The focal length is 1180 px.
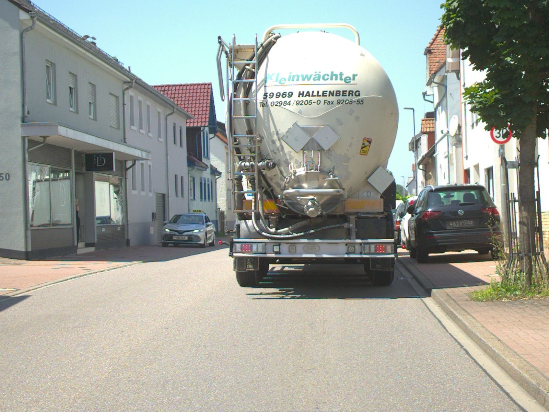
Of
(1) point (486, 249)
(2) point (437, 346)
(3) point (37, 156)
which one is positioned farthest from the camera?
(3) point (37, 156)

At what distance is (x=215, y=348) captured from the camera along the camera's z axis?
11188mm

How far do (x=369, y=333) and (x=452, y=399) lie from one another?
389cm

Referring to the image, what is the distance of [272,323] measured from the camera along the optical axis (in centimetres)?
1326

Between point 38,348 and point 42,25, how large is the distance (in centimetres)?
2264

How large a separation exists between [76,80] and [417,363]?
93.6 feet

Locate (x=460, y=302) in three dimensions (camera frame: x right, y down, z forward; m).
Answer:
(2.34, 1.21, 14.79)

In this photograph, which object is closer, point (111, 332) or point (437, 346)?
point (437, 346)

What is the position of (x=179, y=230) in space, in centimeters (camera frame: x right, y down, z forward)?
(-390, 102, 4848)

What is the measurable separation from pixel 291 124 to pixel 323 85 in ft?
2.24

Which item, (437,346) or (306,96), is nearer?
(437,346)

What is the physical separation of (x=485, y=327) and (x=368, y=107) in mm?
4865

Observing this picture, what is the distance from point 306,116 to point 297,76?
58cm

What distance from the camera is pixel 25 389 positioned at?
917 cm

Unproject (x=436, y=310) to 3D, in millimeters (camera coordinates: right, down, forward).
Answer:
(2028, 1298, 14699)

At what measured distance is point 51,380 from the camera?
31.3 feet

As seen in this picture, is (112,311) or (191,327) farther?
(112,311)

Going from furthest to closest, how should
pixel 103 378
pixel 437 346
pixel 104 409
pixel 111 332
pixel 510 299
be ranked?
1. pixel 510 299
2. pixel 111 332
3. pixel 437 346
4. pixel 103 378
5. pixel 104 409

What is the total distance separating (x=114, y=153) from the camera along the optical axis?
39.5m

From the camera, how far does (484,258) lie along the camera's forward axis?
2553cm

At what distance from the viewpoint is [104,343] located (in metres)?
11.9

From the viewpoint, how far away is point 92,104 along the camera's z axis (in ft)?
129

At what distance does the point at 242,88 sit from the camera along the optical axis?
16272 millimetres
